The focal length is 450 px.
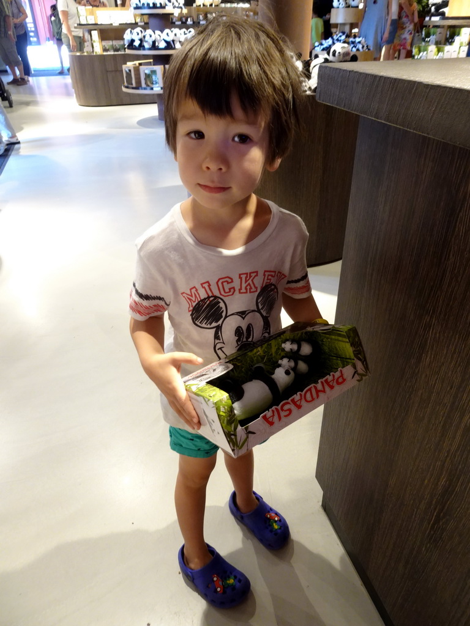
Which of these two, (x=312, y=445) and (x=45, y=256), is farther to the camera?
(x=45, y=256)

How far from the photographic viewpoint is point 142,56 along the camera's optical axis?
18.7 feet

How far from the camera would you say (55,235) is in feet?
7.70

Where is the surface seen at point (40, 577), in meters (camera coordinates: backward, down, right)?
(-0.88, 0.51, -0.38)

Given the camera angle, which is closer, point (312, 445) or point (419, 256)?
point (419, 256)

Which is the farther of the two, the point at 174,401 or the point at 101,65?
the point at 101,65

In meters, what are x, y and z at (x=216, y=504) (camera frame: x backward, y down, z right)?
(-1.01, 0.42, -0.04)

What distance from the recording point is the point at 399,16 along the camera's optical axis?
2652 mm

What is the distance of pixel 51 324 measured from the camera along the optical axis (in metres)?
1.64

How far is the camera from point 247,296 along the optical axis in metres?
0.62

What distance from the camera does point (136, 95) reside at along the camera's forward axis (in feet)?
19.4

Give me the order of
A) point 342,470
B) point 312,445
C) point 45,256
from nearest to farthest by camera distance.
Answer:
point 342,470 < point 312,445 < point 45,256

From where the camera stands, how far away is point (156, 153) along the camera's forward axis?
12.2 feet

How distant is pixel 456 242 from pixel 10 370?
1.36 meters

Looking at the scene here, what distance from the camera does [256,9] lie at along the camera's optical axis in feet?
9.43

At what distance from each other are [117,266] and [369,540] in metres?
1.59

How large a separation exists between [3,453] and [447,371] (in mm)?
1071

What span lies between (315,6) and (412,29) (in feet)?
1.96

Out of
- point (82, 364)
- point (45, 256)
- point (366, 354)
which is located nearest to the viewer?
point (366, 354)

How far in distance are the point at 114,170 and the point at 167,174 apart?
424 mm

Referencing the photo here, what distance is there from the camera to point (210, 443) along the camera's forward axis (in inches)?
27.9

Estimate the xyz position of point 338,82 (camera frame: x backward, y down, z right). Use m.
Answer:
(-0.55, -0.28, 0.13)

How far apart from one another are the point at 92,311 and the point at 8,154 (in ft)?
9.11
